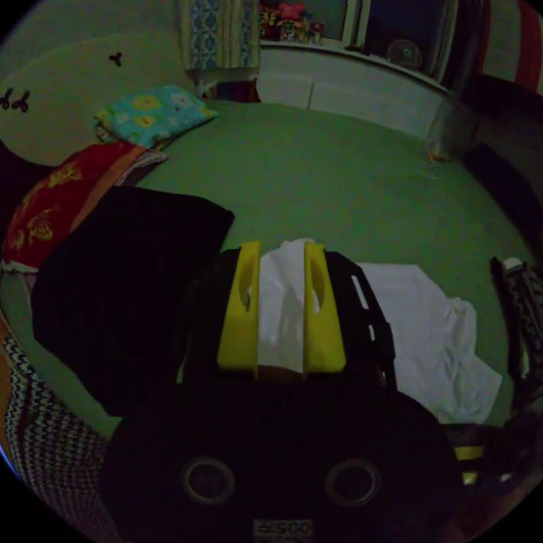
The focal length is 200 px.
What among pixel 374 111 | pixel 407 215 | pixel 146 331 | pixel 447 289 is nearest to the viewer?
pixel 146 331

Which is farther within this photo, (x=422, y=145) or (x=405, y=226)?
(x=422, y=145)

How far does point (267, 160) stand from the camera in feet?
2.148

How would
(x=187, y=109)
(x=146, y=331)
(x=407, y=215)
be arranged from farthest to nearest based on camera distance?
(x=187, y=109) > (x=407, y=215) > (x=146, y=331)

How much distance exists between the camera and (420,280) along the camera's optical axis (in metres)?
0.388

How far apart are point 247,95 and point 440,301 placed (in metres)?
1.806

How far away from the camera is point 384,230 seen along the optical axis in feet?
1.566

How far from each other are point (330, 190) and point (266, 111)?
3.293 ft

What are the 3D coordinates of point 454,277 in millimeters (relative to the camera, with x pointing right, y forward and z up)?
(497, 394, -27)

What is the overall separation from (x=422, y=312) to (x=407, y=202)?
0.423 m

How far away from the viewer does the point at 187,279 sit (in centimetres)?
33.7

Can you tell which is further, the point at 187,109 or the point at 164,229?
the point at 187,109

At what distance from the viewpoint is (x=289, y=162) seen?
0.649m

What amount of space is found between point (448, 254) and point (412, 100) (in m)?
1.552

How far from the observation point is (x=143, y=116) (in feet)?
1.957

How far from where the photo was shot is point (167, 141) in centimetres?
71.5

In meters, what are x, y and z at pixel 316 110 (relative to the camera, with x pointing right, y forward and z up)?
(0.331, 1.179, 1.235)

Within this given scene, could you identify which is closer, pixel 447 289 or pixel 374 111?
pixel 447 289

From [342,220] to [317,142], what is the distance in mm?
543

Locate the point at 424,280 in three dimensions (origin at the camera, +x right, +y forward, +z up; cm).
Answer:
(36.6, 38.8, -2.8)

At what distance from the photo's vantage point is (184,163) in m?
0.641

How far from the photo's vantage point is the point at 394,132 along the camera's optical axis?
1.097 meters

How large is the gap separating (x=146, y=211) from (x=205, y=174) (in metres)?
0.300
